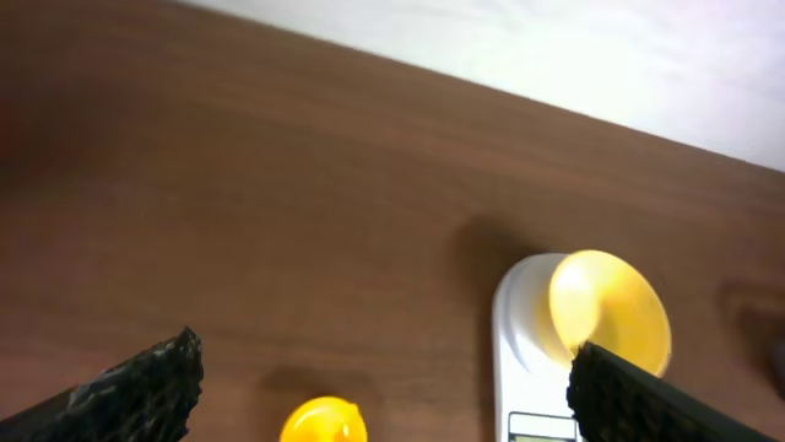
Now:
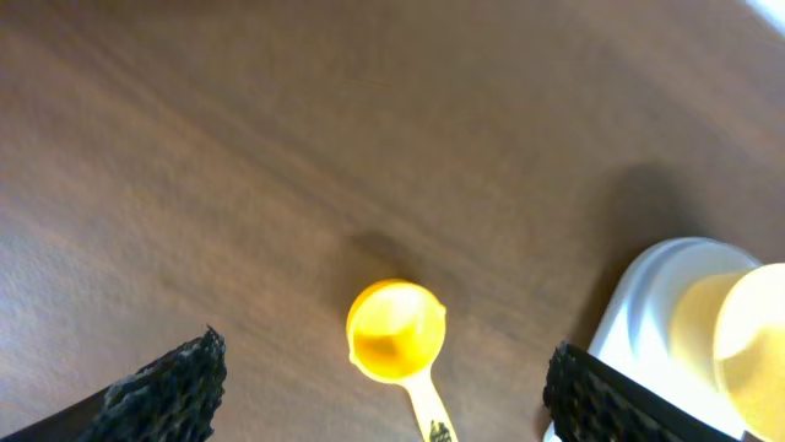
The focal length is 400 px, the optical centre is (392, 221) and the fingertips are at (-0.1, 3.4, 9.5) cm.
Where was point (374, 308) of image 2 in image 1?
[301, 430]
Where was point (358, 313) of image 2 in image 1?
[288, 439]
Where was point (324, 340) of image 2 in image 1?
out of view
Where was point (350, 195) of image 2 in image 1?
[248, 347]
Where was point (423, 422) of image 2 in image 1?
out of view
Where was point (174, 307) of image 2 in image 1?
out of view
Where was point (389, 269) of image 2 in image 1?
[302, 394]
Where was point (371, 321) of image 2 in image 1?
[302, 439]
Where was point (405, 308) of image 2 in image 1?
[326, 420]
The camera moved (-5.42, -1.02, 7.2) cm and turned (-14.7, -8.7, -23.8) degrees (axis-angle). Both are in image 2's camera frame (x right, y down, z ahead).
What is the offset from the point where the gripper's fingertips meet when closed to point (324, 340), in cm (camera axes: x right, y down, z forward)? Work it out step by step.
Match in image 1: out of view, so can't triangulate
Estimated depth ~ 27.8 cm
Right of the camera = (x - centre x) * depth / focal length = (324 - 392) * 27.8 / 400 = -4.7 cm
Down from the camera = (y - centre y) * depth / focal length = (340 - 221) * 27.8 / 400 = 8.3 cm
From the fingertips = (right, down, depth) - fingertips = (-4.7, 8.3, 27.8) - (-0.1, 3.4, 9.5) = (-4.6, 4.9, 18.3) cm
Is that point where the fingertips would close? no
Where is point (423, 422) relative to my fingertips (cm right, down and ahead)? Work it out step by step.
Match in image 1: out of view, so can't triangulate
Estimated depth ~ 28.9 cm
Right of the camera = (x - centre x) * depth / focal length = (423 - 392) * 28.9 / 400 = 2.2 cm
Down from the camera = (y - centre y) * depth / focal length = (422 - 221) * 28.9 / 400 = 14.5 cm
From the fingertips = (right, down, depth) - fingertips = (2.2, 14.5, 28.9) - (-0.1, 3.4, 9.5) = (2.3, 11.1, 19.4) cm
Is that point where the fingertips would close? no
